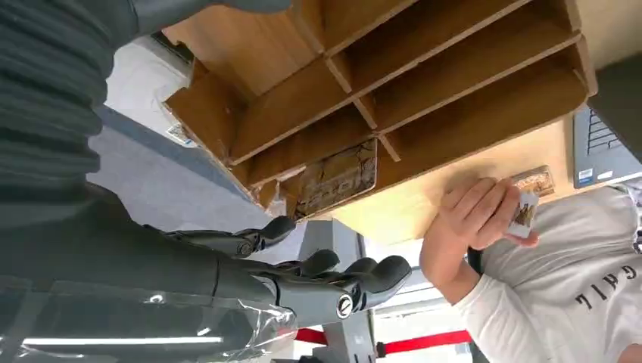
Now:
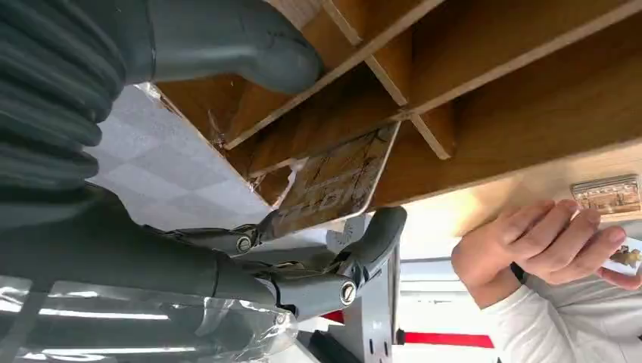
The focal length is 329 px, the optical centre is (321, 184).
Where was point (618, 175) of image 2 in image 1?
[534, 167]
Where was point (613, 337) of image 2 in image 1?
[558, 303]
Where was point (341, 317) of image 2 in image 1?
[324, 339]
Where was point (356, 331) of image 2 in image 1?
[340, 349]
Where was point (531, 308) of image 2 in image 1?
[493, 294]
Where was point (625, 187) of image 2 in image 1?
[541, 176]
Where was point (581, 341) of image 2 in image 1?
[536, 312]
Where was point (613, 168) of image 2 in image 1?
[531, 162]
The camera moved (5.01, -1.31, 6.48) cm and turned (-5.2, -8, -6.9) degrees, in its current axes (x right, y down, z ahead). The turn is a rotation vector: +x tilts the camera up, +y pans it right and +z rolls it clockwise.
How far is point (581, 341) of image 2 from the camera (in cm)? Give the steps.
Match in image 1: (536, 312)
Lens distortion: small
With the camera's turn undone = (536, 312) rotated by (5.2, 8, 6.9) degrees = (582, 319)
Parallax in y = 319 - 341 = -22 px
Pixels from centre = 319 - 184 = 135 px
Depth = (focal length * move down - pixels from centre * move ahead) / parallax = (329 * (-1.31) - 135 * 6.48) / (-22) = (-430.99 - 874.8) / (-22) = -1305.79 / (-22) = 59.4 cm
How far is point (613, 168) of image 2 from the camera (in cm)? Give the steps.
Match in image 1: (531, 162)
Lens distortion: small
With the camera's turn undone = (531, 162) rotated by (5.2, 8, 6.9) degrees = (608, 159)
Parallax in y = 159 - 168 = -9 px, too small to triangulate
Estimated depth ~ 35.7 cm
